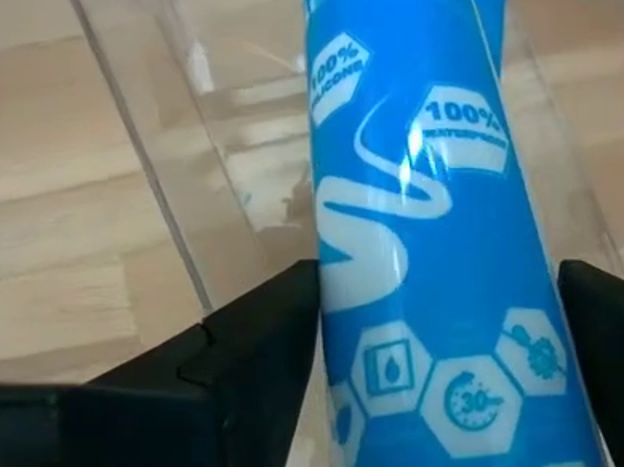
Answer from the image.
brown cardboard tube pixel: not in view
